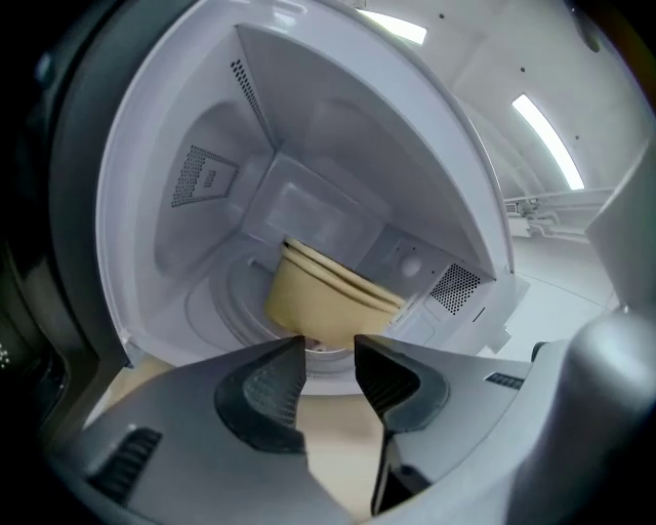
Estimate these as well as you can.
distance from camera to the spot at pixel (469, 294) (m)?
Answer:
Roughly 0.151 m.
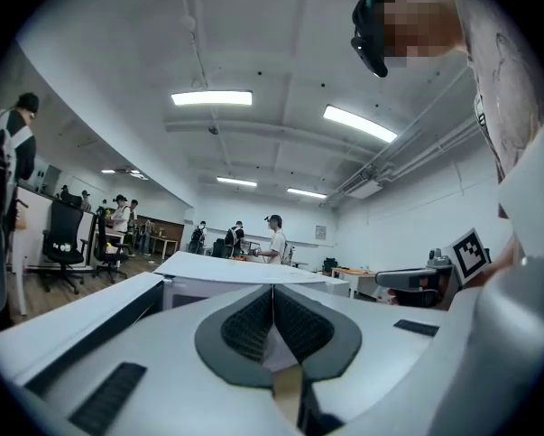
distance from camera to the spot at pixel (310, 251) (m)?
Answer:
Roughly 4.882 m.
